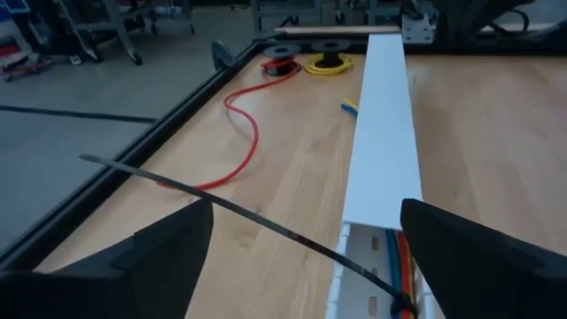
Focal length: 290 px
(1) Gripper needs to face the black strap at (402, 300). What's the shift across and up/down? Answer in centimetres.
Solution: right 6; down 8
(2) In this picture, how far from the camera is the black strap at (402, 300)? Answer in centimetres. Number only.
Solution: 17
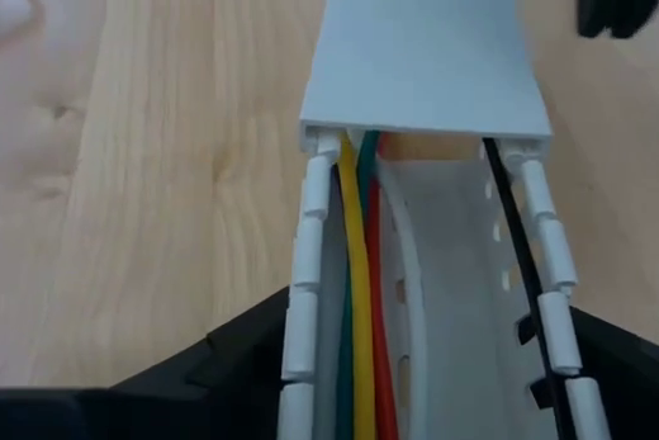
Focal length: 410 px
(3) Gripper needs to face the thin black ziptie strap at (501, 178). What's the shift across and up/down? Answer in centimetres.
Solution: right 2; up 4
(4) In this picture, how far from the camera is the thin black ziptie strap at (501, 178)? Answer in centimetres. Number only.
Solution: 9
